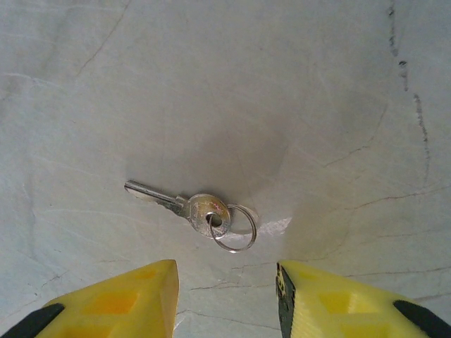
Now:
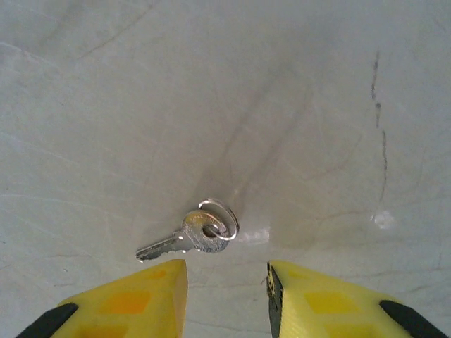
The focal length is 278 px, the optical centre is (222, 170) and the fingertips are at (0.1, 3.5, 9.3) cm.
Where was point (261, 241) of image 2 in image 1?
[286, 237]
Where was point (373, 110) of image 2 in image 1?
[397, 71]
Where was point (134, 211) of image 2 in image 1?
[156, 216]
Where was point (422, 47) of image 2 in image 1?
out of view
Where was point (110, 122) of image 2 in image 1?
[117, 132]
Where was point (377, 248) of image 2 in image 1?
[430, 239]
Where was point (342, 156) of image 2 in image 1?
[366, 133]
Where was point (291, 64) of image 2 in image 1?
[284, 36]
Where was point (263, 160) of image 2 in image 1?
[272, 150]
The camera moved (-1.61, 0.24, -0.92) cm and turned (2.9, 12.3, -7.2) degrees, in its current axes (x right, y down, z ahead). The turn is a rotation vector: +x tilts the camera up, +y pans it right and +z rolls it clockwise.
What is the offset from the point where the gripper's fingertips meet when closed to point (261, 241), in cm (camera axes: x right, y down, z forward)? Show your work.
Same point in image 1: (286, 237)
Lens distortion: small
With the camera's turn undone = (286, 237) rotated by (-2.9, -12.3, 7.2) degrees = (216, 254)
Shift in x = 216 - 261 = -45 px
Pixels from centre = 216 - 222 = -6 px
Depth = (focal length * move right - pixels from centre * move ahead) / shift = (278 * (-1.61) - (-6) * (-0.92)) / (-45) = (-447.58 - 5.52) / (-45) = -453.1 / (-45) = 10.1 cm
Right of the camera = (x - centre x) * depth / focal length = (261 - 222) * 10.1 / 278 = 1.4 cm
Down from the camera = (y - centre y) * depth / focal length = (241 - 170) * 10.1 / 278 = 2.6 cm
Offset = (right, down, depth) - fingertips = (1.4, 2.6, 10.1) - (0.1, 3.5, 9.3) = (1.3, -0.9, 0.8) cm
Would the fingertips close on that exact spot? maybe
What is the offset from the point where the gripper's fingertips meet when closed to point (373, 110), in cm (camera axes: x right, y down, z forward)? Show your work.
Same point in image 1: (397, 71)
Lens distortion: small
With the camera's turn undone = (397, 71) rotated by (-2.9, -12.3, 7.2) degrees = (329, 112)
Shift in x = 329 - 373 = -44 px
Pixels from centre = 329 - 222 = 107 px
Depth = (focal length * move right - pixels from centre * move ahead) / shift = (278 * (-1.61) - 107 * (-0.92)) / (-44) = (-447.58 - (-98.44)) / (-44) = -349.14 / (-44) = 7.9 cm
Right of the camera = (x - centre x) * depth / focal length = (373 - 222) * 7.9 / 278 = 4.3 cm
Down from the camera = (y - centre y) * depth / focal length = (110 - 170) * 7.9 / 278 = -1.7 cm
Offset = (right, down, depth) - fingertips = (4.3, -1.7, 7.9) - (0.1, 3.5, 9.3) = (4.2, -5.2, -1.4) cm
Would the fingertips close on that exact spot? no
